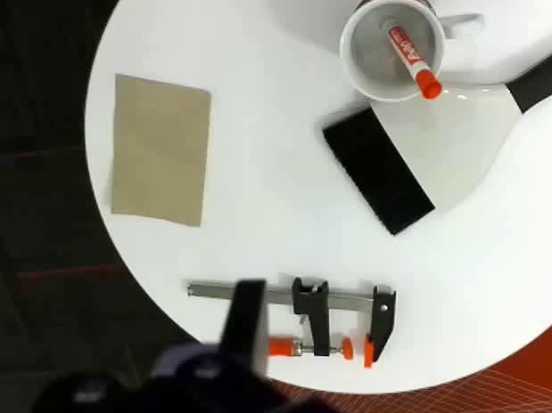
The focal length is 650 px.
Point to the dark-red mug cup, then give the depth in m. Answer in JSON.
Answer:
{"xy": [372, 68], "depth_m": 0.660}

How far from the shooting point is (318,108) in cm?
69.8

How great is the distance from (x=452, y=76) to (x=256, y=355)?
0.590m

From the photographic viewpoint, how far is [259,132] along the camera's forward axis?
71.8 centimetres

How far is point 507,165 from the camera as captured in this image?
69.7 centimetres

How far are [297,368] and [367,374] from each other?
9.2 centimetres

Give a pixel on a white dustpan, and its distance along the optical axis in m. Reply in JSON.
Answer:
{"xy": [457, 148], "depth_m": 0.681}

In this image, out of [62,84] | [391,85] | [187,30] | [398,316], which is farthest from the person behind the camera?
[62,84]

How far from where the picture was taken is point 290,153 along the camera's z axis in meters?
0.722

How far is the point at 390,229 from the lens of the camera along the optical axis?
2.385 feet

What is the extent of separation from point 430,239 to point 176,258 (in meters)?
0.302

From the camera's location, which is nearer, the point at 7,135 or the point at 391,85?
the point at 391,85

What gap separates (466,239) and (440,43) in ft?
0.826

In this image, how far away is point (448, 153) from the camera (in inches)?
26.92

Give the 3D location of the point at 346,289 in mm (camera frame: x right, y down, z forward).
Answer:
(86, 101, 783)

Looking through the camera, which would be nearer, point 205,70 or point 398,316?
point 205,70

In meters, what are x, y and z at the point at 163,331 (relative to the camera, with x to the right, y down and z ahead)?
(-0.281, 0.317, 1.663)

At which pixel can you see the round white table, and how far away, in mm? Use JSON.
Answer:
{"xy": [278, 148], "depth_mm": 722}

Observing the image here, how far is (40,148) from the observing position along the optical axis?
1.506 metres

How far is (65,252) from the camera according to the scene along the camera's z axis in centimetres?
160.9
